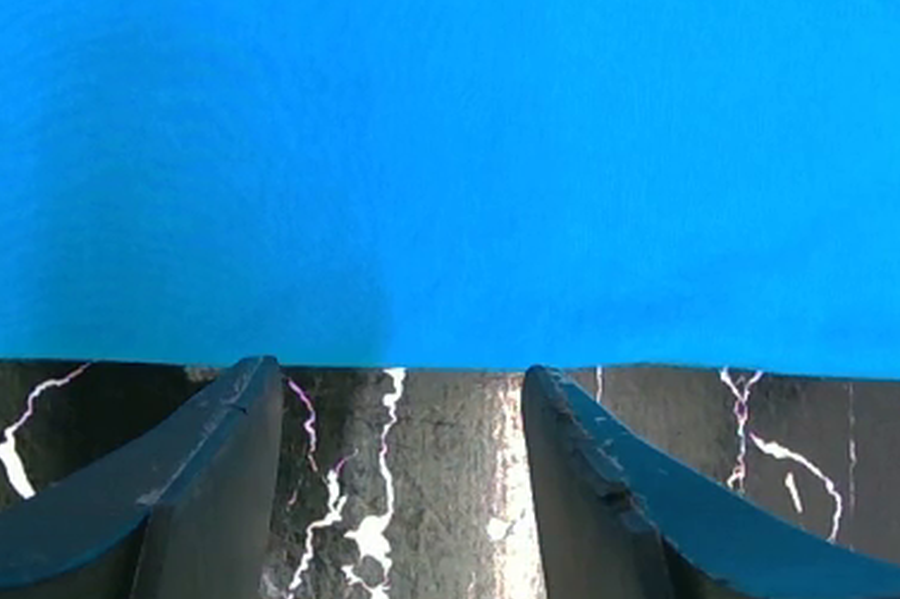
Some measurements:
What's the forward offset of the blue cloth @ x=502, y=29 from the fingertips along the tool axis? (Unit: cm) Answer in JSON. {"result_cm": 10.2}
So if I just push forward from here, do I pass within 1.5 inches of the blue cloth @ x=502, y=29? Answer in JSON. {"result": true}
